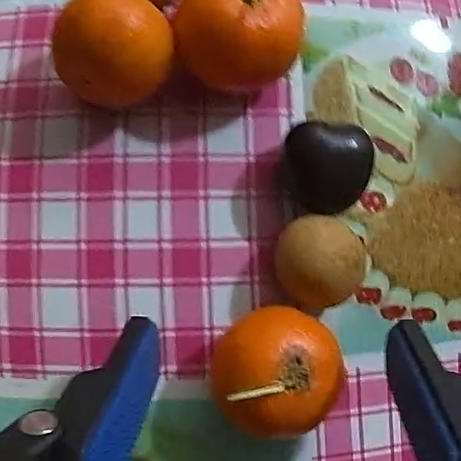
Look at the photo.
**Looking from the camera, where would a wedge on the orange at (x=114, y=44) stop it from drifting sideways into the dark fruit at (x=324, y=157), right or left?**
right

**To get the orange at (x=114, y=44) sliding away from the small tan fruit at (x=320, y=260), which side of it do I hit, right or left, camera view?**
right

**To centre the dark fruit at (x=324, y=157) in the frame, would a right or left pan of the camera help?**
right

